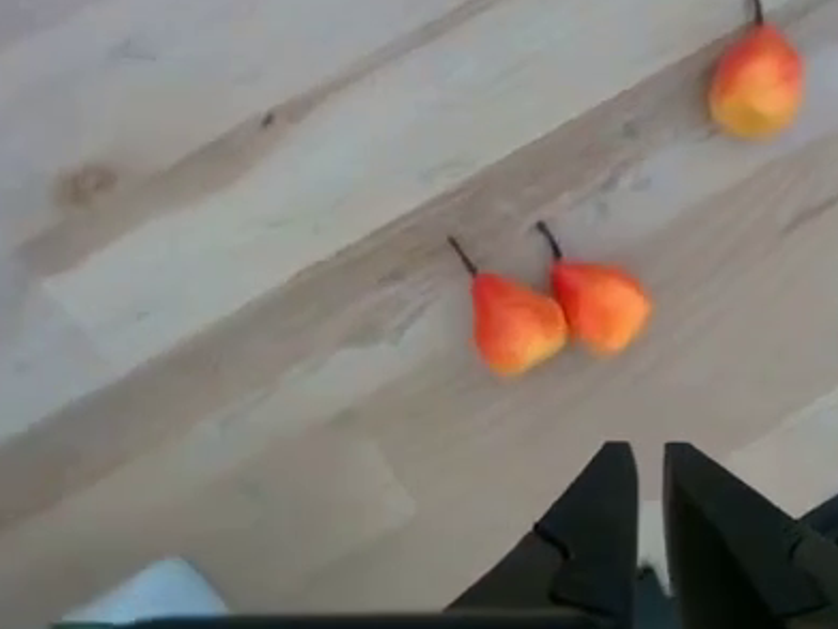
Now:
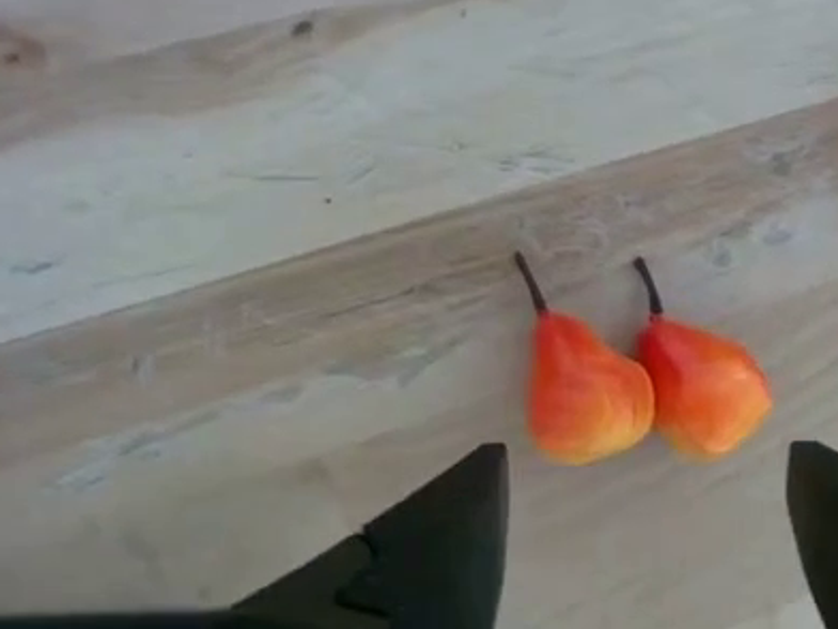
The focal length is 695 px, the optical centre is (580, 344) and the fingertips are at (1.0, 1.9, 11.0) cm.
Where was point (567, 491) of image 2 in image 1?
[523, 400]
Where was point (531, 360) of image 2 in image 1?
[474, 311]
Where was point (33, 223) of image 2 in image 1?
[135, 288]
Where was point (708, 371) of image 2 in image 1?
[598, 293]
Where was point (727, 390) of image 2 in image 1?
[614, 304]
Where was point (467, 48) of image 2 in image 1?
[382, 104]
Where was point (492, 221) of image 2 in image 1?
[428, 219]
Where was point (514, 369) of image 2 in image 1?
[465, 320]
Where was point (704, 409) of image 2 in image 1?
[600, 320]
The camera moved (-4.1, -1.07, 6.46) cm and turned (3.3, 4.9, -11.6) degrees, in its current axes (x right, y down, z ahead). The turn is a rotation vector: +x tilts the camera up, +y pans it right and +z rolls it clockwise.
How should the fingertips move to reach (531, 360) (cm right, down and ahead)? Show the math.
In image 1: (474, 311)
Lens distortion: small
With the camera's turn undone = (474, 311) rotated by (-3.3, -4.9, 11.6) degrees = (418, 324)
Parallax in x = 418 − 531 = -113 px
Pixels from centre = 418 − 580 = -162 px
Depth = (focal length × move right − pixels from centre × move ahead) ÷ parallax = (695 × (-4.1) − (-162) × 6.46) ÷ (-113) = (-2849.5 − (-1046.52)) ÷ (-113) = -1802.98 ÷ (-113) = 16.0 cm
Right of the camera = (x − centre x) × depth ÷ focal length = (531 − 580) × 16.0 ÷ 695 = -1.1 cm
Down from the camera = (y − centre y) × depth ÷ focal length = (360 − 344) × 16.0 ÷ 695 = 0.4 cm
From the fingertips = (right, down, depth) − fingertips = (-1.1, 0.4, 16.0) − (1.0, 1.9, 11.0) = (-2.1, -1.5, 5.0) cm
Is that point where the fingertips would close? no
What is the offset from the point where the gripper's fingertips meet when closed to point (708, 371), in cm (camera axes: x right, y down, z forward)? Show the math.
In image 1: (598, 293)
Lens distortion: small
With the camera's turn undone = (598, 293) rotated by (-3.3, -4.9, 11.6) degrees = (545, 331)
Parallax in x = 545 − 708 = -163 px
Pixels from centre = 545 − 580 = -35 px
Depth = (focal length × move right − pixels from centre × move ahead) ÷ parallax = (695 × (-4.1) − (-35) × 6.46) ÷ (-163) = (-2849.5 − (-226.1)) ÷ (-163) = -2623.4 ÷ (-163) = 16.1 cm
Right of the camera = (x − centre x) × depth ÷ focal length = (708 − 580) × 16.1 ÷ 695 = 3.0 cm
Down from the camera = (y − centre y) × depth ÷ focal length = (371 − 344) × 16.1 ÷ 695 = 0.6 cm
From the fingertips = (right, down, depth) − fingertips = (3.0, 0.6, 16.1) − (1.0, 1.9, 11.0) = (2.0, -1.3, 5.1) cm
Is that point where the fingertips would close? no
